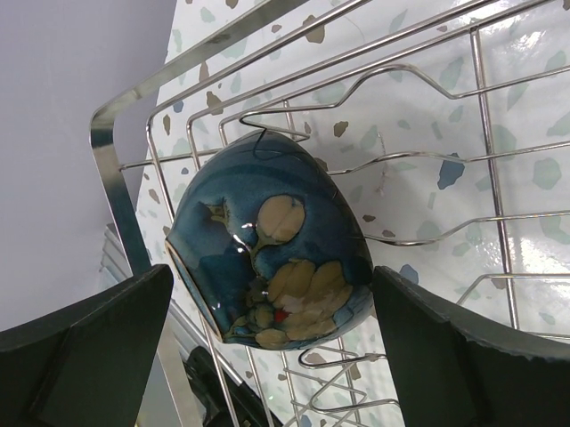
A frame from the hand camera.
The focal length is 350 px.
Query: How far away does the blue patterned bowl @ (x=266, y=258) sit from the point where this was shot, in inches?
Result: I'd estimate 5.5 in.
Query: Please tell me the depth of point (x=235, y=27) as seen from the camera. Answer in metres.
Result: 0.123 m, roughly.
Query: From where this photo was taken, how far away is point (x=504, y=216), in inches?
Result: About 7.4 in.
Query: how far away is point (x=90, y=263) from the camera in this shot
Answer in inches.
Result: I'd estimate 18.8 in.
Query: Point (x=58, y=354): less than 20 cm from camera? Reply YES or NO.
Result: YES
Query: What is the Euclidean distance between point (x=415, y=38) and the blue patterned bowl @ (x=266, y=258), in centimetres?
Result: roughly 14.7 cm
